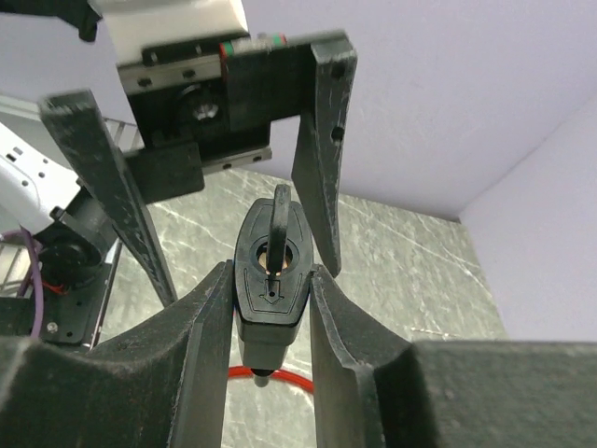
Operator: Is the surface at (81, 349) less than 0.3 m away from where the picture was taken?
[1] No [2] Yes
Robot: 1
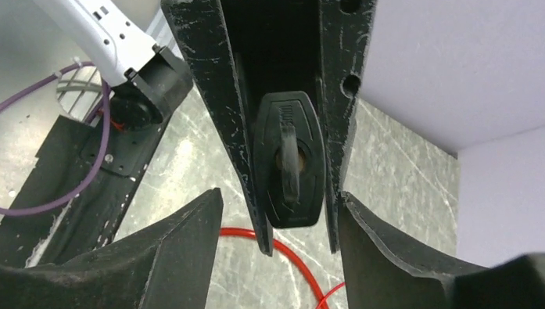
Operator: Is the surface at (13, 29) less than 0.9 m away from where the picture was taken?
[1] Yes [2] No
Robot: 1
